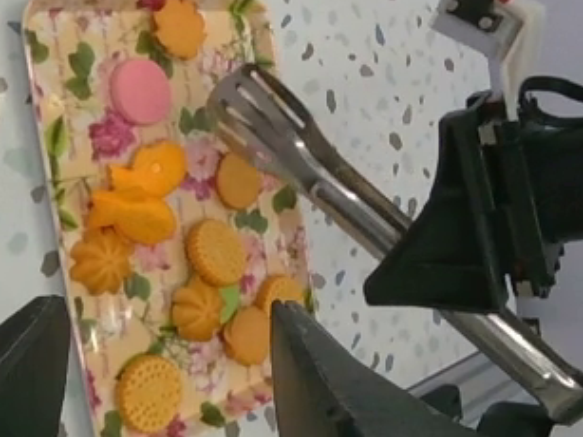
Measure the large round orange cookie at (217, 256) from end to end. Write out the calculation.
True span ~ 4.7 cm
Opposite edges: (200, 221), (231, 284)
Span in the image = sqrt((231 - 200)**2 + (284 - 221)**2) = 70 px
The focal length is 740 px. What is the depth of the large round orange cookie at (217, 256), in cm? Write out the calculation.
Distance from the camera = focal length * true span / span in the image = 740 * 4.7 / 70 = 49.7 cm
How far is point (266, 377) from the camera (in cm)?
55.3
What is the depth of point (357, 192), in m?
0.41
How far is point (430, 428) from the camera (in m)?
0.08
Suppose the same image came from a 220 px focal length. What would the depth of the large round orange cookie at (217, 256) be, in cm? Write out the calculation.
Distance from the camera = focal length * true span / span in the image = 220 * 4.7 / 70 = 14.8 cm
